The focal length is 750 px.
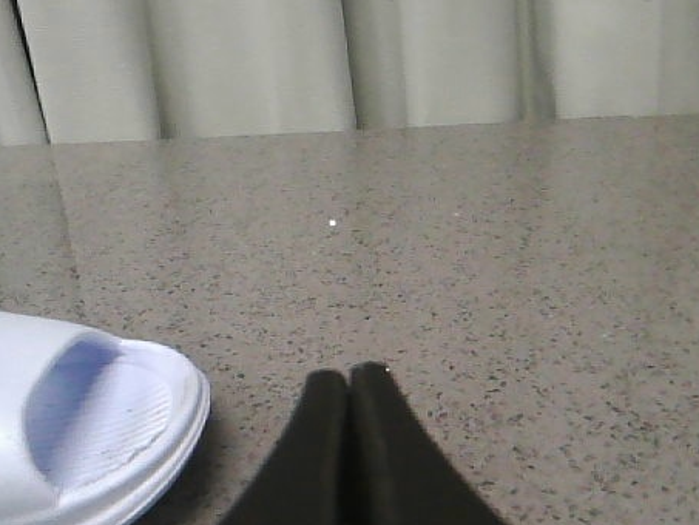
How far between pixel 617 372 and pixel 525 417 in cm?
4.7

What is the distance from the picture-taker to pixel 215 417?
0.282 m

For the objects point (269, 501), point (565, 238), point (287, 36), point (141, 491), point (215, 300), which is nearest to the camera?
point (269, 501)

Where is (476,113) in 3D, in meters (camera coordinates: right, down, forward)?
(0.105, -0.124, 0.622)

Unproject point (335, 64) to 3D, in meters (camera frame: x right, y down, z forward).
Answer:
(-0.011, -0.162, 0.609)

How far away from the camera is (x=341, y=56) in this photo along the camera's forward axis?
610 mm

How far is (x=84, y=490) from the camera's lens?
21.3cm

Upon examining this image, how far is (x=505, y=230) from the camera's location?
0.420 meters

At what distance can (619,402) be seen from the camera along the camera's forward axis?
27.4 cm

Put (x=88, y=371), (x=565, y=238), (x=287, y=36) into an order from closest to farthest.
(x=88, y=371), (x=565, y=238), (x=287, y=36)

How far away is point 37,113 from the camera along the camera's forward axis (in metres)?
0.644

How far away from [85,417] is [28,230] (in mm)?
248

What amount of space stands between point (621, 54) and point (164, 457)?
0.511m

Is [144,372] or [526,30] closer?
[144,372]

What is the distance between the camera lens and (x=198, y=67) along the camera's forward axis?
631mm

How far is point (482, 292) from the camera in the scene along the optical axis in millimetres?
356

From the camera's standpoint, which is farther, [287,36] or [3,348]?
[287,36]

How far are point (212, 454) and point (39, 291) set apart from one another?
0.578ft

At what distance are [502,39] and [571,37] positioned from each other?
55 millimetres

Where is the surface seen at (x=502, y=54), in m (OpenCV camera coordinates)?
(0.124, -0.168, 0.603)

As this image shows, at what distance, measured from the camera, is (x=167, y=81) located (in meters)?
0.638

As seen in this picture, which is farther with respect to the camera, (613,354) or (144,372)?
(613,354)

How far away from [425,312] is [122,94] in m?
0.396
